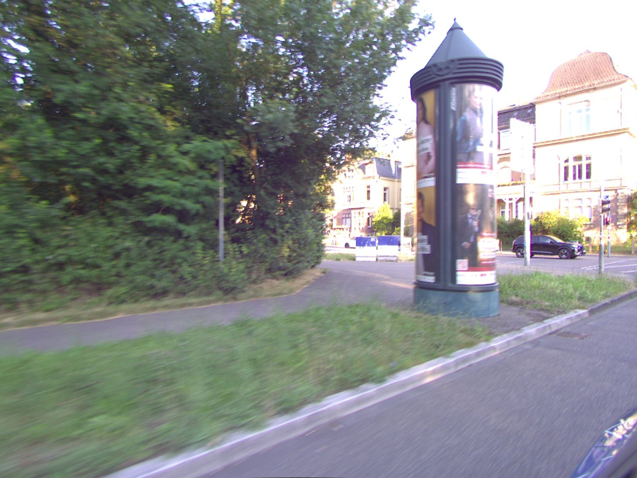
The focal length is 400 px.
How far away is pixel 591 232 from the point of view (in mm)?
38821

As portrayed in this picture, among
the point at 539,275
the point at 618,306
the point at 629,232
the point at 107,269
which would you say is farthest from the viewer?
the point at 629,232

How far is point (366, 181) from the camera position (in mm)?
61099

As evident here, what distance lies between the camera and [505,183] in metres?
43.9

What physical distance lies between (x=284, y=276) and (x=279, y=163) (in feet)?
10.6

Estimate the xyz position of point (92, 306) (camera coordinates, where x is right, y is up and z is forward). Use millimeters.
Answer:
(-4068, -1176, 6926)

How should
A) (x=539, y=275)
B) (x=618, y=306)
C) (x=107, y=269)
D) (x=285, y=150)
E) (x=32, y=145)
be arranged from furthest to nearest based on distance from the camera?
(x=285, y=150), (x=539, y=275), (x=618, y=306), (x=107, y=269), (x=32, y=145)

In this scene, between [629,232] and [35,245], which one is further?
[629,232]

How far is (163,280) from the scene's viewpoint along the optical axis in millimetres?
7699

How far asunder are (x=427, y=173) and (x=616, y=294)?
588 centimetres

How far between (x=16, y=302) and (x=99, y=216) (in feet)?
7.26

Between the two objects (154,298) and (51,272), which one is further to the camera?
(154,298)

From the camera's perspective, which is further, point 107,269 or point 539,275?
point 539,275

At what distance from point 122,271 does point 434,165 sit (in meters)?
6.16

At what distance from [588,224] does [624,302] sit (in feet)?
116

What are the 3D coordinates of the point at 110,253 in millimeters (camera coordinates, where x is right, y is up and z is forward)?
(-3997, -271, 7400)

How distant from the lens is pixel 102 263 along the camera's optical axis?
7.20 metres

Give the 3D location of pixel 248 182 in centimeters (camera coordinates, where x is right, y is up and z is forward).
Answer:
(-209, 162, 1161)

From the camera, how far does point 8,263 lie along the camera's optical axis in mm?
6134

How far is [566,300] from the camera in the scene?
826 centimetres

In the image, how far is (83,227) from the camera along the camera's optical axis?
23.6 ft

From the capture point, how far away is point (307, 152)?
11770 mm

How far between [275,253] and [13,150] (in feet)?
19.2
